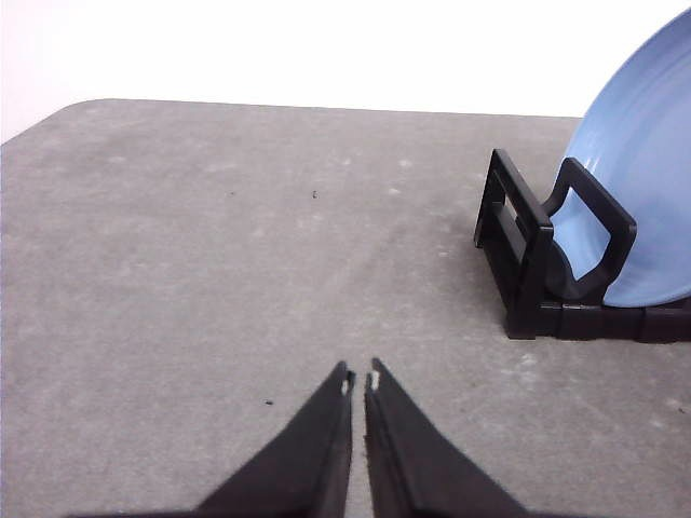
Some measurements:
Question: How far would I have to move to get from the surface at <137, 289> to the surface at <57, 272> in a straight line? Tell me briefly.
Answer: As the crow flies, the surface at <137, 289> to the surface at <57, 272> is 6.4 cm.

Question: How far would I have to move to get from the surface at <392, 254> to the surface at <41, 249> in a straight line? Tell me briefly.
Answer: As the crow flies, the surface at <392, 254> to the surface at <41, 249> is 26.6 cm.

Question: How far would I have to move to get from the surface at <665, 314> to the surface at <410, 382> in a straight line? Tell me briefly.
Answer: As the crow flies, the surface at <665, 314> to the surface at <410, 382> is 16.1 cm.

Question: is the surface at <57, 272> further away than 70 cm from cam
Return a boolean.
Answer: False

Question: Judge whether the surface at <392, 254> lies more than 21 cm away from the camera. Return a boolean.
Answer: True

